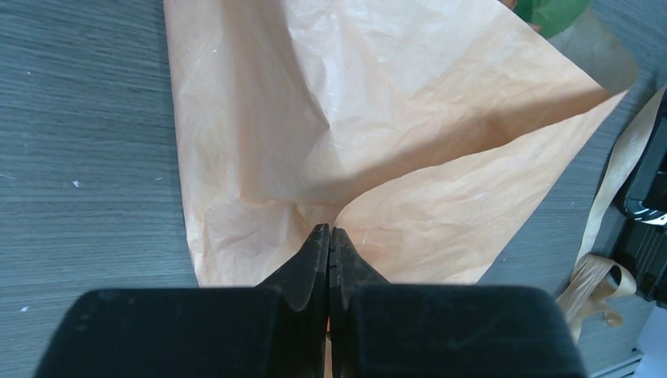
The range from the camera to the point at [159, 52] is 162 mm.
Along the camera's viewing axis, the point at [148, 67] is 162 mm out.
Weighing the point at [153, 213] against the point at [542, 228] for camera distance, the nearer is the point at [153, 213].
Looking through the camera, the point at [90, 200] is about 170 mm away.
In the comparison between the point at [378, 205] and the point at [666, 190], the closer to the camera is the point at [378, 205].
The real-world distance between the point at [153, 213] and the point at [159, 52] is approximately 83 mm.
